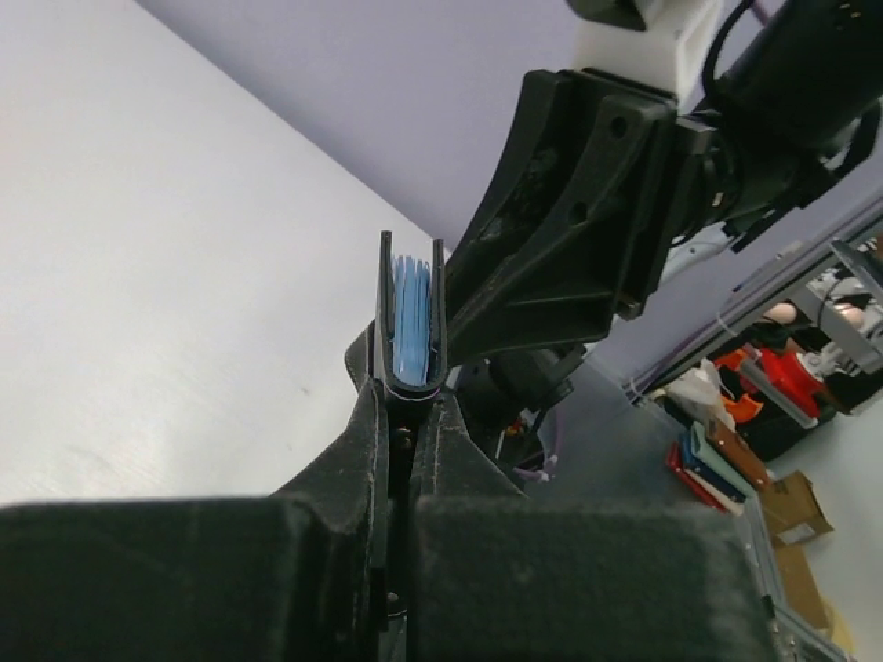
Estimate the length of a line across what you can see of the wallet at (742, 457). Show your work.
Real size ~ 11.8 cm
Endpoints: (710, 425), (769, 484)
Size in the image = sqrt((769 - 710)**2 + (484 - 425)**2) = 83 px
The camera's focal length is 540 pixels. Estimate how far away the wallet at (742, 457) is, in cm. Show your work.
Depth = focal length * real size / size in the image = 540 * 11.8 / 83 = 76.8 cm
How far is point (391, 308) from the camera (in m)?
0.14
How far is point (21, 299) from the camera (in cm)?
39.1
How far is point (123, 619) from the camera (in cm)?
2.9
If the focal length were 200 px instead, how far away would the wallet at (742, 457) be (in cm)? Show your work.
Depth = focal length * real size / size in the image = 200 * 11.8 / 83 = 28.4 cm
